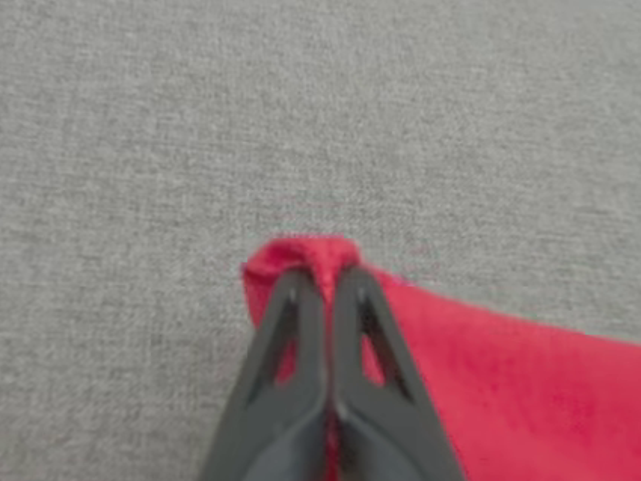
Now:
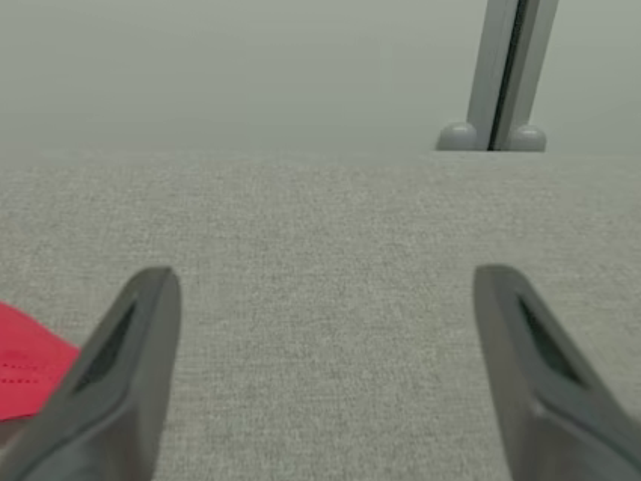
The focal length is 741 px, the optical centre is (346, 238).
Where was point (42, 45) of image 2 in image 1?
out of view
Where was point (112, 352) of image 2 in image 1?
on the gripper
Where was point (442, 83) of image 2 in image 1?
out of view
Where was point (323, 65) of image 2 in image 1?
out of view
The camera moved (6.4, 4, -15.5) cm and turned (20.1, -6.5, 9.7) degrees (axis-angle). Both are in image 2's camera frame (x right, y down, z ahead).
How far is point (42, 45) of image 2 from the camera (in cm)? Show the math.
Match in image 1: out of view, so can't triangulate
Depth ≈ 66.5 cm
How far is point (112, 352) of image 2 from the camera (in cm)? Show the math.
Match in image 1: it moves with the camera, so can't triangulate
Depth ≈ 8.8 cm
